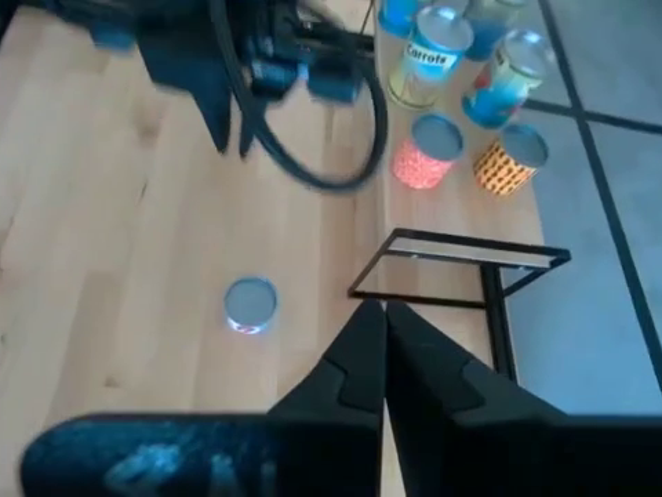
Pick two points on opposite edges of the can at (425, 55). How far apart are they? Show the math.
True size ≈ 5.9 cm
Opposite edges: (406, 47), (454, 68)
Size in pixels = √((454 - 406)² + (68 - 47)²) = 52 px
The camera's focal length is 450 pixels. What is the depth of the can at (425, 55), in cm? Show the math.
Distance = focal length × true size / size in pixels = 450 × 5.9 / 52 = 51.1 cm
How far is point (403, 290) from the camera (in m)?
0.62
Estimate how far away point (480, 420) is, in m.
0.06
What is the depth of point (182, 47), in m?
0.25
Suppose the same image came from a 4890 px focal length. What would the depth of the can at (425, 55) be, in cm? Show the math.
Distance = focal length × true size / size in pixels = 4890 × 5.9 / 52 = 554.8 cm
